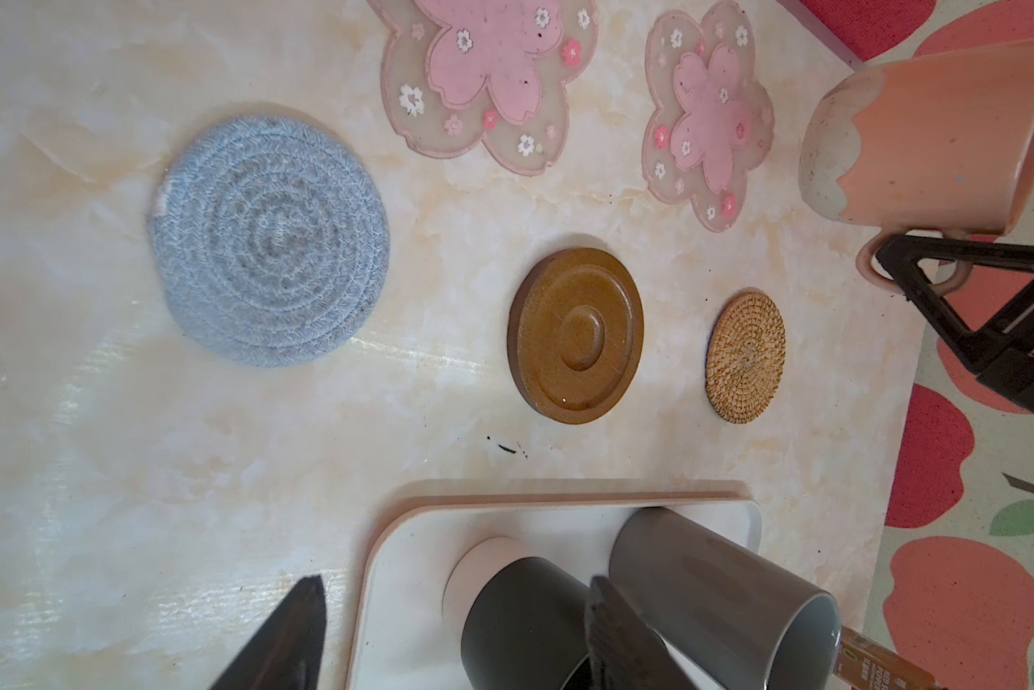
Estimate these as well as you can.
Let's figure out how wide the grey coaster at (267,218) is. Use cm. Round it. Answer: I'd say 10 centimetres.
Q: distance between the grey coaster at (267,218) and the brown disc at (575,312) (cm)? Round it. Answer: It's about 19 centimetres.
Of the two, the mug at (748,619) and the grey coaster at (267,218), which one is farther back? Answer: It's the mug.
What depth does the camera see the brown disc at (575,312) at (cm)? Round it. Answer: It's roughly 30 centimetres from the lens.
